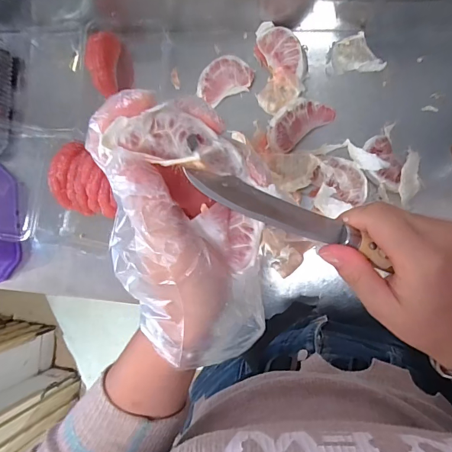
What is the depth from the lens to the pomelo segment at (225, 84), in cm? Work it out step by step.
Edge pixels: (196, 94), (250, 67)
True size across the line of sight ≈ 8.8 cm
Apparent size = √((250 − 196)² + (94 − 67)²) = 60 px
Focal length ≈ 380 px
Depth = focal length × true size ÷ apparent size = 380 × 8.8 ÷ 60 = 55.7 cm
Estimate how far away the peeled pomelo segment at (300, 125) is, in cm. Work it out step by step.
Edge pixels: (268, 147), (326, 105)
True size across the line of sight ≈ 10.0 cm
Apparent size = √((326 − 268)² + (147 − 105)²) = 72 px
Depth = focal length × true size ÷ apparent size = 380 × 10.0 ÷ 72 = 52.8 cm
